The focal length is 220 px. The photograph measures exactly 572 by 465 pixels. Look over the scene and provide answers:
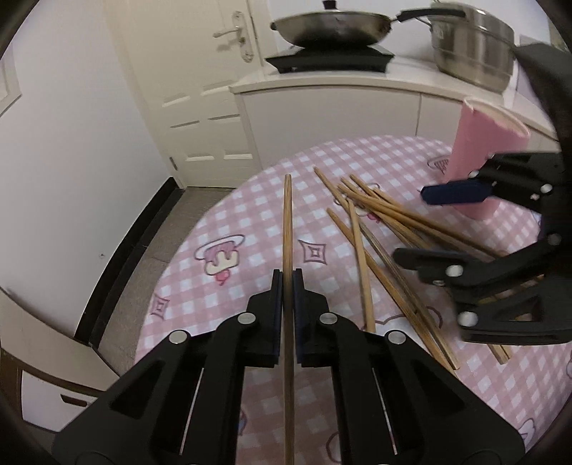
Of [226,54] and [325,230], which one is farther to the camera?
[226,54]

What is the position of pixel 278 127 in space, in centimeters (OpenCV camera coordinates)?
(-2.1, -21.1, 47.1)

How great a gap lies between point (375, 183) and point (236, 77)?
929mm

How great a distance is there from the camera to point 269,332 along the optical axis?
0.075 meters

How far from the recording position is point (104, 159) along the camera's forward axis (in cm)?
93.8

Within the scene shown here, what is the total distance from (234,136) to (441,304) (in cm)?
118.2

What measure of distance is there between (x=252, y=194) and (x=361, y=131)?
301 millimetres

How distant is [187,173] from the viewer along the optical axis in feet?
4.708

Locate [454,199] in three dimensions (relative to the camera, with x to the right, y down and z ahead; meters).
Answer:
(0.123, -0.015, 0.129)

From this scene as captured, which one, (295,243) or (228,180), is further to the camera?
(228,180)

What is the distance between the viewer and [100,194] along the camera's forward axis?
0.952 meters

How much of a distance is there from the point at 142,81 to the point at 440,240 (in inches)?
59.39

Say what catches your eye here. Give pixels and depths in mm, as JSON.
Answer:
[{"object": "checked tablecloth", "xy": [250, 222], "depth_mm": 225}]

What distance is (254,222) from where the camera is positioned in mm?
224

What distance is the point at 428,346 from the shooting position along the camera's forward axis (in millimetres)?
114

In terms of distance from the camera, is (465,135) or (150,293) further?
(150,293)

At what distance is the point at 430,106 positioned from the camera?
1.076 feet

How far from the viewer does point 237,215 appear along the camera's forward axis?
235mm
